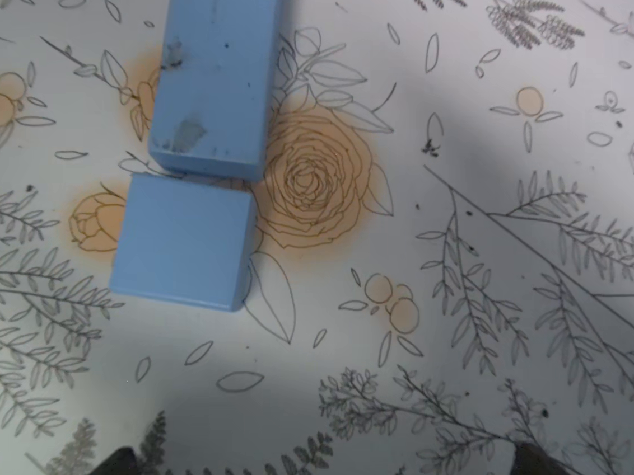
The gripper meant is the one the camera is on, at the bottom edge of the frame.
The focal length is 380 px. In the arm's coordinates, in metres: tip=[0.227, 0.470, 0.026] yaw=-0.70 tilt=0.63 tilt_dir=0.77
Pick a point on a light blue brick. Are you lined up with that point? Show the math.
Light blue brick: at (215, 49)
Where the gripper would land, going straight down: (321, 451)
Error right in the picture ≈ -0.030 m
Error up in the picture ≈ 0.103 m
Picture right, in the arm's axes = (cos(yaw), sin(yaw)) = (cos(-0.70), sin(-0.70)) = (0.765, -0.644)
Picture up, in the arm's axes = (-sin(yaw), cos(yaw)) = (0.644, 0.765)
Move = error right * picture right + error up * picture up = -0.030 * (0.765, -0.644) + 0.103 * (0.644, 0.765) = (0.043, 0.098) m
New position = tip + move = (0.227, 0.470) + (0.043, 0.098) = (0.270, 0.568) m
Distance to move = sqrt(0.043^2 + 0.098^2) = 0.107 m
Lined up (within 0.02 m)? 0.107 >= 0.02, so no
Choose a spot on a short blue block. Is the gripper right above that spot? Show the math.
Short blue block: at (183, 240)
Where the gripper would land, going straight down: (321, 451)
Error right in the picture ≈ -0.036 m
Error up in the picture ≈ 0.053 m
Picture right, in the arm's axes = (cos(yaw), sin(yaw)) = (cos(-0.70), sin(-0.70)) = (0.765, -0.644)
Picture up, in the arm's axes = (-sin(yaw), cos(yaw)) = (0.644, 0.765)
Move = error right * picture right + error up * picture up = -0.036 * (0.765, -0.644) + 0.053 * (0.644, 0.765) = (0.007, 0.064) m
New position = tip + move = (0.227, 0.470) + (0.007, 0.064) = (0.234, 0.534) m
Distance to move = sqrt(0.007^2 + 0.064^2) = 0.064 m
Lined up (within 0.02 m)? 0.064 >= 0.02, so no
